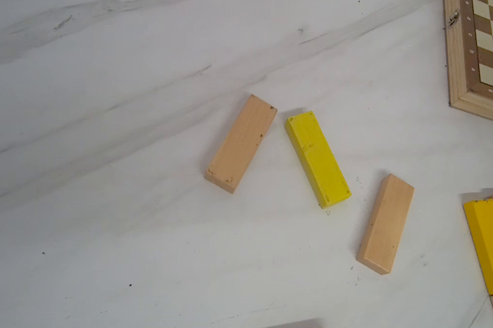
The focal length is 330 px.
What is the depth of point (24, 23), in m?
0.289
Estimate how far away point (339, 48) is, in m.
0.378
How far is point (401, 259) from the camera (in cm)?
31.4
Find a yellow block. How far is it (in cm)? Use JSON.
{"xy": [330, 187], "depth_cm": 30.2}
